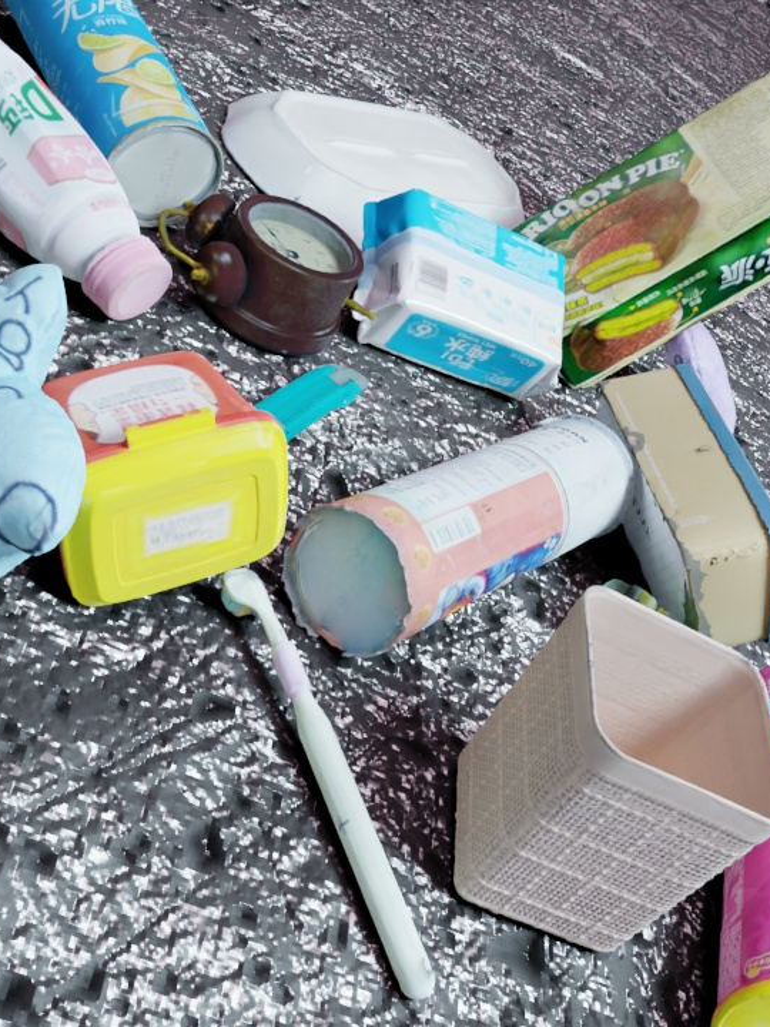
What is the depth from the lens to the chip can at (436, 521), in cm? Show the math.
Edge pixels: (289, 601), (633, 467)
Real span across the view: about 18.1 cm
Span in pixels = sqrt((633 - 289)^2 + (601 - 467)^2) = 369 px
Focal length: about 1310 px
Depth = focal length * real span / span in pixels = 1310 * 18.1 / 369 = 64.3 cm
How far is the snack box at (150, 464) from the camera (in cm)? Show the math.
Edge pixels: (164, 353), (164, 591)
Real span across the view: about 9.5 cm
Span in pixels = 591 - 353 = 238 px
Depth = focal length * real span / span in pixels = 1310 * 9.5 / 238 = 52.3 cm
